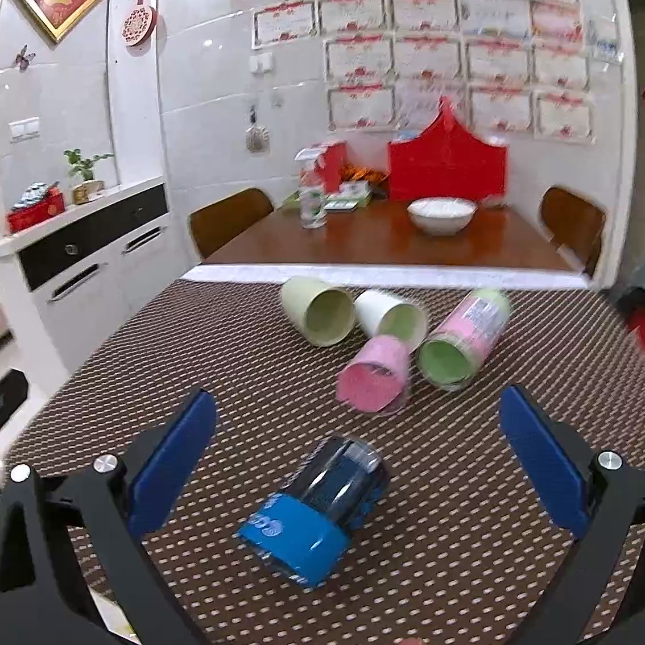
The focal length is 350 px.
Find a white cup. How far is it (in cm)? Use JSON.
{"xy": [391, 316], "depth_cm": 41.8}
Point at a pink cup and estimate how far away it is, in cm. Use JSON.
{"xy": [374, 374], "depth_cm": 35.7}
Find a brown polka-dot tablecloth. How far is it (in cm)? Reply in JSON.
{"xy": [468, 507], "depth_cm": 24.4}
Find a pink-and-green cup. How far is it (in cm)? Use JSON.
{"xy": [460, 339], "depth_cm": 35.3}
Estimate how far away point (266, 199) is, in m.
1.251
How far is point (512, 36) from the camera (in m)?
1.005
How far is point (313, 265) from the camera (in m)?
0.720
